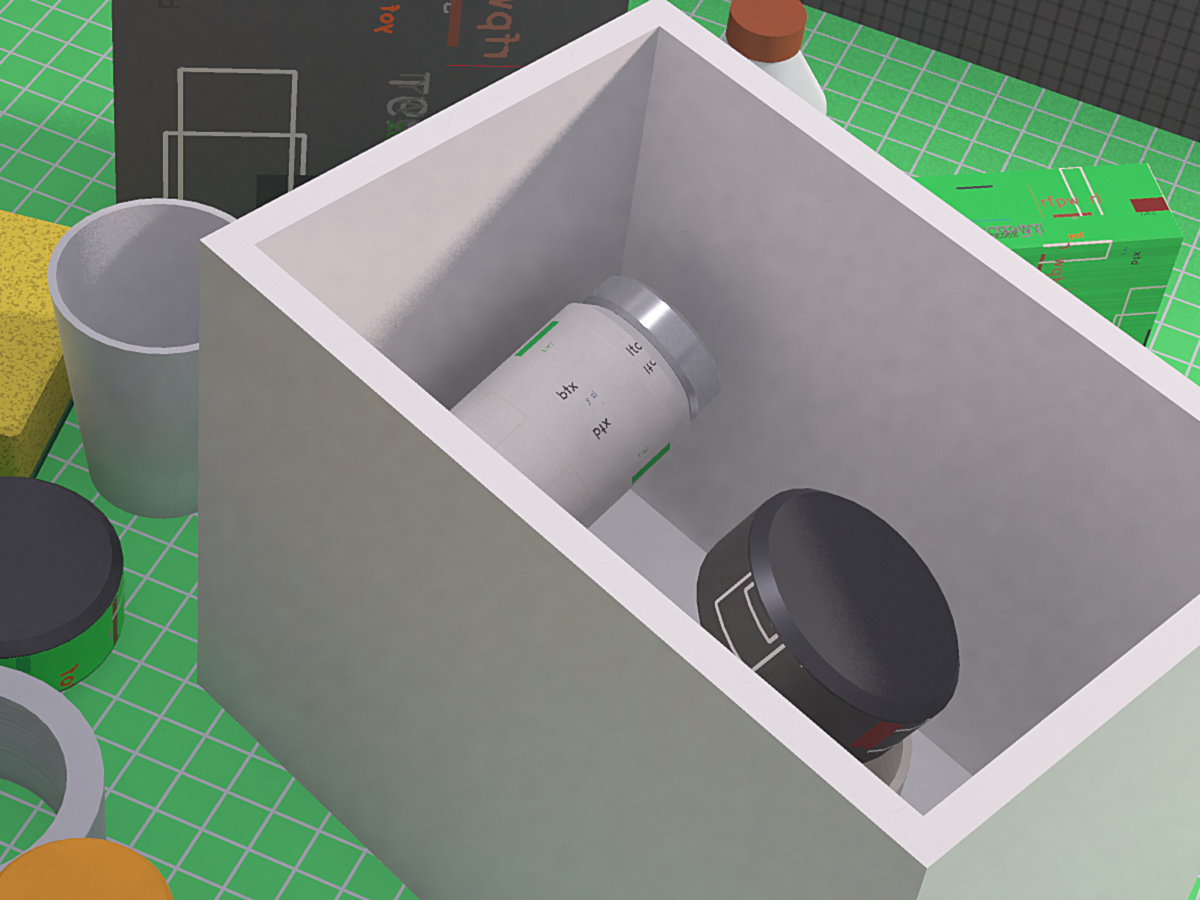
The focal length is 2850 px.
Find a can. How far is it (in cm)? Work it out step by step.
Position in the image: (833, 617)
Edges: (737, 526), (946, 705)
Apparent span = √((946 - 737)² + (705 - 526)²) = 275 px
Actual span ≈ 8.6 cm
Distance = focal length · actual span / apparent span = 2850 · 8.6 / 275 = 89.1 cm
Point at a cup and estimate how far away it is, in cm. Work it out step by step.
Position in the image: (126, 386)
Edges: (108, 501), (148, 199)
Apparent span = √((148 - 108)² + (501 - 199)²) = 305 px
Actual span ≈ 11.7 cm
Distance = focal length · actual span / apparent span = 2850 · 11.7 / 305 = 109.3 cm
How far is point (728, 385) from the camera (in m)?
1.035
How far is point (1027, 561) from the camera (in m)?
0.957
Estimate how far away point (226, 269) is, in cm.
86.8
